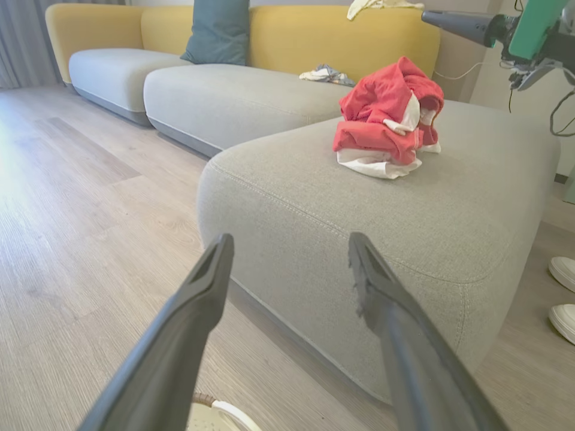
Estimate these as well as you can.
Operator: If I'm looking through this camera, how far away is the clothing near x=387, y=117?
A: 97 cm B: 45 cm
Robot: B
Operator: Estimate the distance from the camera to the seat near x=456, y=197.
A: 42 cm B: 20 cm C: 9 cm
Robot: A
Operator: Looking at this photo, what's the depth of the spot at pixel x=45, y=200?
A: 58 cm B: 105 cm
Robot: B
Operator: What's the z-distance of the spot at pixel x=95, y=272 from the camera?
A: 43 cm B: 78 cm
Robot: B
